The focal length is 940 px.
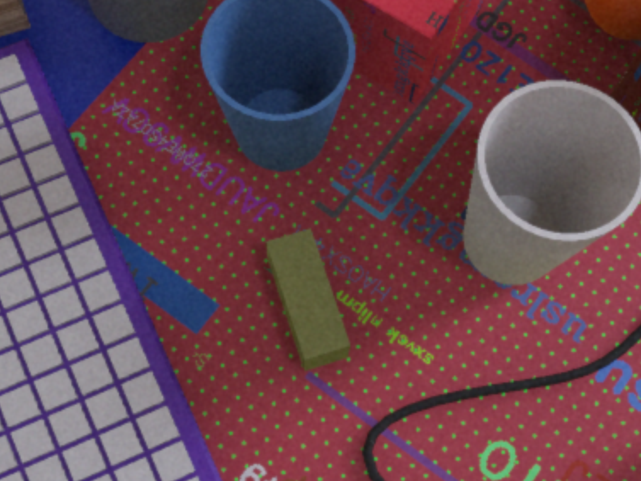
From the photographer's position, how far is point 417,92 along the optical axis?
52.0 centimetres

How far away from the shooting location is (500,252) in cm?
44.9

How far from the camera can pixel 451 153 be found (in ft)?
1.720

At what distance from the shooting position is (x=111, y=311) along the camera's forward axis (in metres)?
0.474

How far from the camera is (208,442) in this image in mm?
468

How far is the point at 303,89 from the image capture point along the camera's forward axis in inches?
20.66

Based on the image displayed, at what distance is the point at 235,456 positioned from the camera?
18.35 inches
